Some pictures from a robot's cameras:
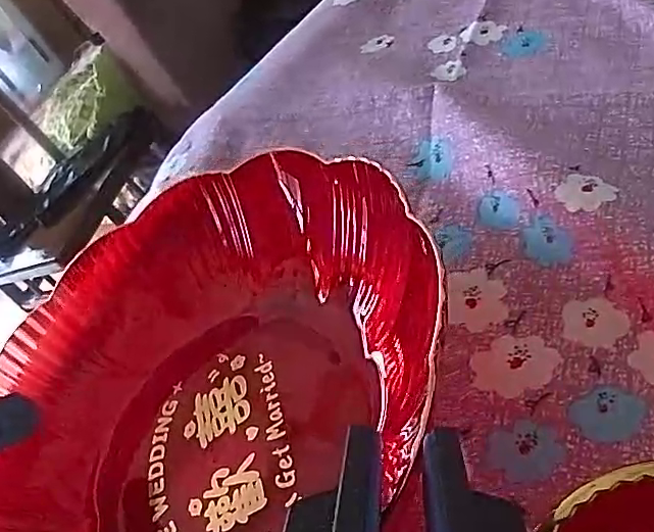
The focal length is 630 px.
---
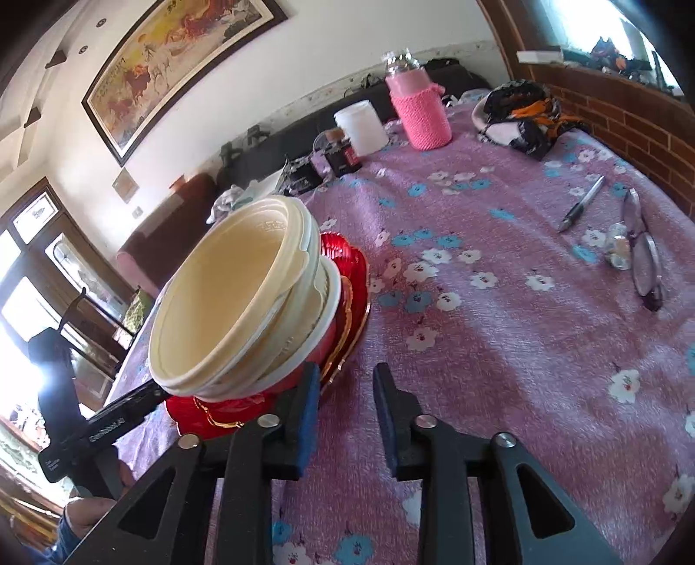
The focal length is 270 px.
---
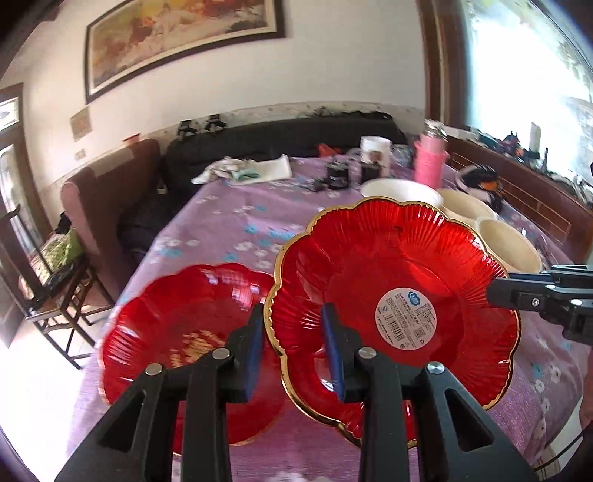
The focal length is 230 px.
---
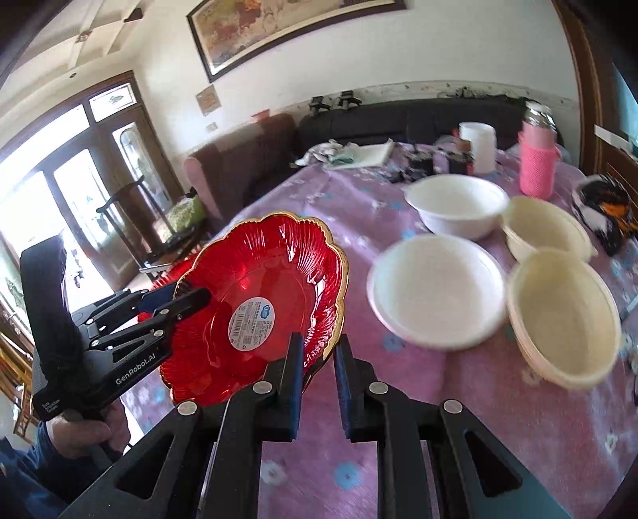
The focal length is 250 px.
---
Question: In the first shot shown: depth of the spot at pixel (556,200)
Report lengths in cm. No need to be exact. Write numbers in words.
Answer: nineteen centimetres

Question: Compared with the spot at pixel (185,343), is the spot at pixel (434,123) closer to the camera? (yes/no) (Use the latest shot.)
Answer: no

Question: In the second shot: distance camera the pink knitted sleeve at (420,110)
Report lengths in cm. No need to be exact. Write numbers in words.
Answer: thirty-three centimetres

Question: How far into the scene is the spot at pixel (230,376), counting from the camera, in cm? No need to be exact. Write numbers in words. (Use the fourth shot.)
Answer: sixteen centimetres

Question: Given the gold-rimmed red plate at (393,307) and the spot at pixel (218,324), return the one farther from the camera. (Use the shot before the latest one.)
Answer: the spot at pixel (218,324)

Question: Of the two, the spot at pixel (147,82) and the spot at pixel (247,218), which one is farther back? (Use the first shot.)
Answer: the spot at pixel (147,82)

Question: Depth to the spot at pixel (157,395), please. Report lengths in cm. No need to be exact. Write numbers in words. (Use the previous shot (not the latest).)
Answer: five centimetres

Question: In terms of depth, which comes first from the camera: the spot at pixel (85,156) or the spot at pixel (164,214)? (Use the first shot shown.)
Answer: the spot at pixel (164,214)

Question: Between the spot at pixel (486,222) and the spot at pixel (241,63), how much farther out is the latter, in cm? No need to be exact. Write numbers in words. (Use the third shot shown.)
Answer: ninety-eight centimetres

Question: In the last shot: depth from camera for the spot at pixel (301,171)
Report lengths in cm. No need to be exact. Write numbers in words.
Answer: sixty-nine centimetres

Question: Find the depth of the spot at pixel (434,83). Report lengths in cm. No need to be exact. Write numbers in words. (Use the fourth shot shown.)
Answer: one hundred eleven centimetres

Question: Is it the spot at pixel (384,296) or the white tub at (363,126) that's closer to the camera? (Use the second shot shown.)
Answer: the spot at pixel (384,296)

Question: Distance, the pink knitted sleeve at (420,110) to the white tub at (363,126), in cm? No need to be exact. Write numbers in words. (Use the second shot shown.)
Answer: fifteen centimetres

